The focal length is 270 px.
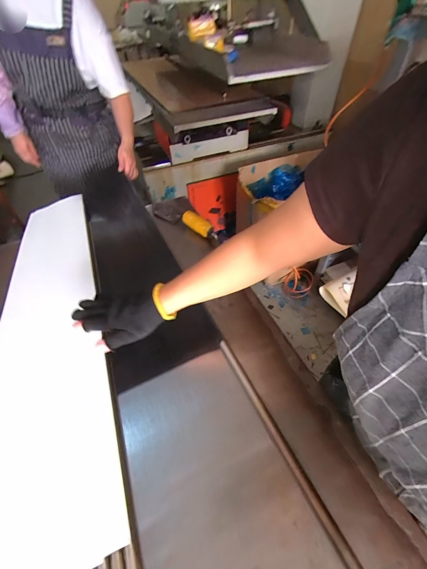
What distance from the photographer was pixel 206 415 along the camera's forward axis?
43.1cm

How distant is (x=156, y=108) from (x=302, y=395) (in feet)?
5.172

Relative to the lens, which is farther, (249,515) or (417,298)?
(249,515)

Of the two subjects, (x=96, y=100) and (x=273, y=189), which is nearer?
(x=96, y=100)

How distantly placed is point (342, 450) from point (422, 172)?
38.8cm

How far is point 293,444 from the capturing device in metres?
0.397

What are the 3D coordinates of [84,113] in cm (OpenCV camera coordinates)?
(-54.9, -72.7, 112.9)

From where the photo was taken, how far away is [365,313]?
244 millimetres

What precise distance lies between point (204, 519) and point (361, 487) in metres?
0.216

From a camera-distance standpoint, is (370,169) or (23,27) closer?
(370,169)

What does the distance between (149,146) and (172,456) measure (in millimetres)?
1983

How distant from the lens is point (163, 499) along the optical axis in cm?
36.2

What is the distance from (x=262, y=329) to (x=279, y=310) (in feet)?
3.251

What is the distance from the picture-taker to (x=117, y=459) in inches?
15.25

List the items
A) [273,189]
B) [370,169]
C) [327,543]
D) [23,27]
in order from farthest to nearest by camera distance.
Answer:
[273,189]
[23,27]
[327,543]
[370,169]

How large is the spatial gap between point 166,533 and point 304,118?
7.882 feet

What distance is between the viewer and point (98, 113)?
117.1 centimetres

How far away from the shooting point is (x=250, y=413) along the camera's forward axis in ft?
1.403

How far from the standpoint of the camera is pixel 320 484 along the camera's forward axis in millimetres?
366

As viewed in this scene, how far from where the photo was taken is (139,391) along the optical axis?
0.452 meters

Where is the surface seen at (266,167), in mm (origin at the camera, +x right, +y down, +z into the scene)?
(304, -677, 1528)

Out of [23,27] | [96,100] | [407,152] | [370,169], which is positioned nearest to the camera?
[407,152]

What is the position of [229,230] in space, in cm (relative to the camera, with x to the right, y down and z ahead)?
(11.4, -38.5, 187.3)
